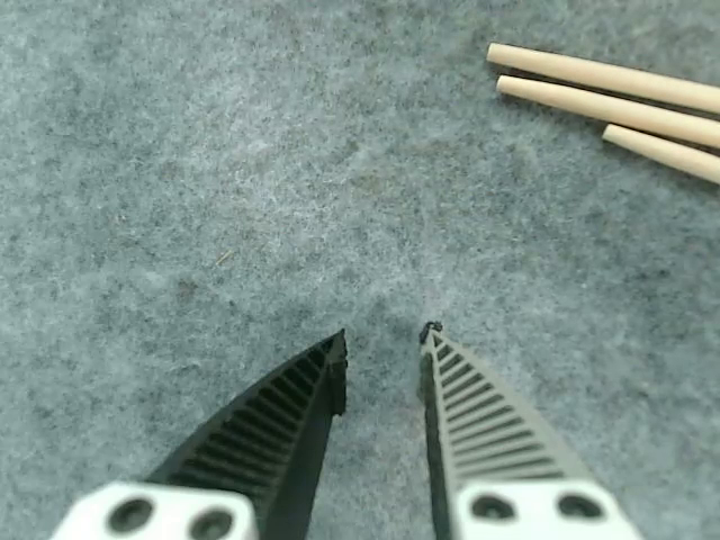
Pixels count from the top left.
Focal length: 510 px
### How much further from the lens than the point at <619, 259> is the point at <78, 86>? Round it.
0.02 m

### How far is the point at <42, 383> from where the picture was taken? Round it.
0.14 m

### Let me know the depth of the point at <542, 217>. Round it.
0.13 m

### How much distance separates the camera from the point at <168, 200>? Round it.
0.14 m

